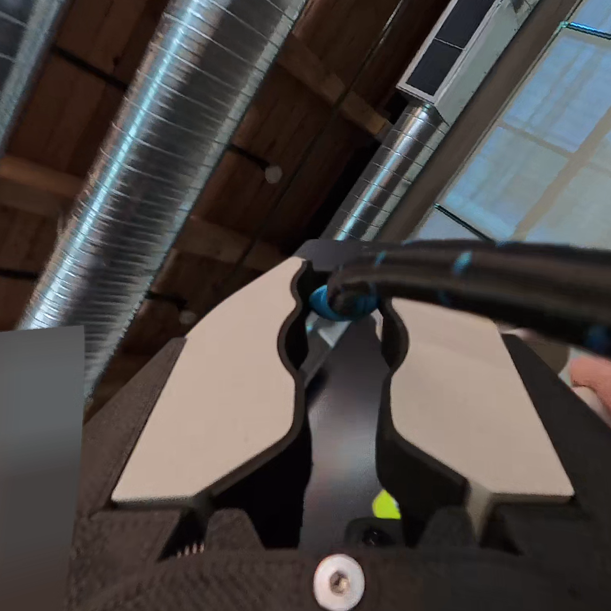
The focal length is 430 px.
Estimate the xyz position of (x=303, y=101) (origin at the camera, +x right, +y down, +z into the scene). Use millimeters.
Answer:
(7, -1398, 2855)

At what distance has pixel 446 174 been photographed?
3.192 metres

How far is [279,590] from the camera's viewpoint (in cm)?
5.2

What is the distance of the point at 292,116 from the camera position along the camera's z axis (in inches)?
113.51

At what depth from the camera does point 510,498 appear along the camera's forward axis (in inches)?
2.43

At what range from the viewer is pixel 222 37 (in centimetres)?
167.4

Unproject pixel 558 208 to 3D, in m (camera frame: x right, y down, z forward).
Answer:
(1.738, -0.675, 2.723)

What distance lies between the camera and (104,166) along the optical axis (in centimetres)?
188.0

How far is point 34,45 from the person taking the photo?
4.993ft

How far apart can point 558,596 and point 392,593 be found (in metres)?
0.019

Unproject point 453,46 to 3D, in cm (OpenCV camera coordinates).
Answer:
(87.2, -151.4, 233.7)

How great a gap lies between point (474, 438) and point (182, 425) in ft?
0.162

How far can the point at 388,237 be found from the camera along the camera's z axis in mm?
3444

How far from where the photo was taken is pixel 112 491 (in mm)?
69
